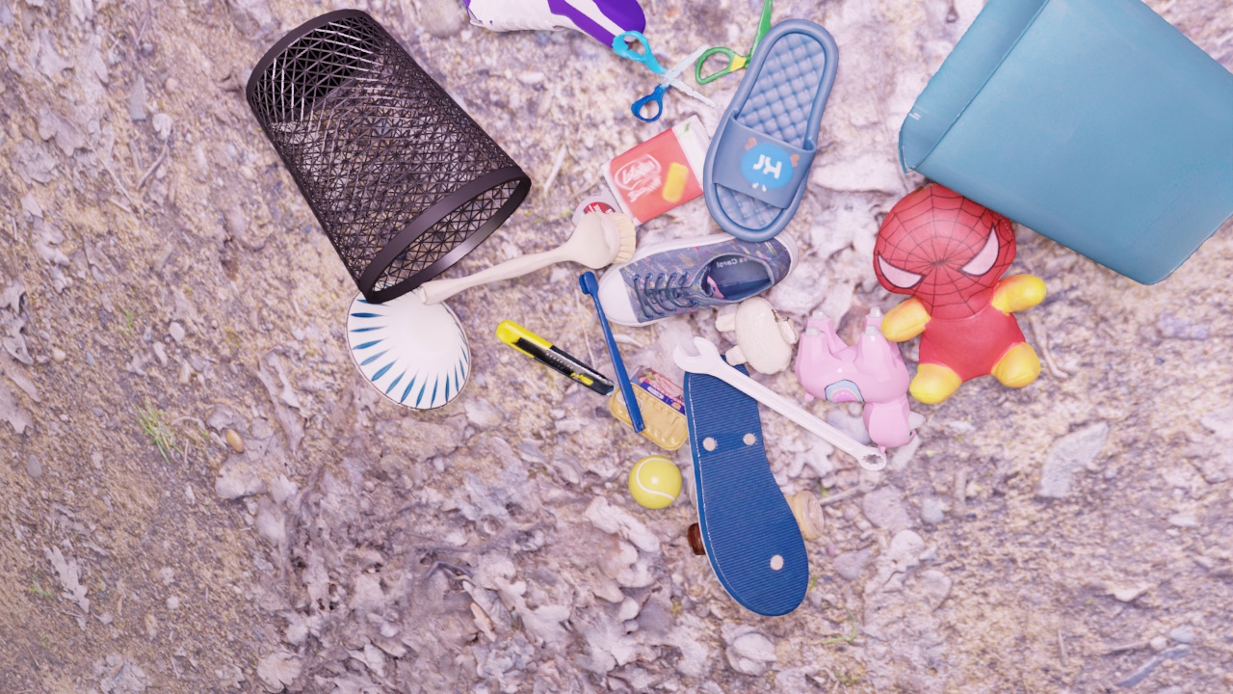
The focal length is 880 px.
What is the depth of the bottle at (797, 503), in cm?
105.9
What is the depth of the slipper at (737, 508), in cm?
98.9
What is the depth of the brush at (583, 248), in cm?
97.8
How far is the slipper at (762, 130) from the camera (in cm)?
84.8
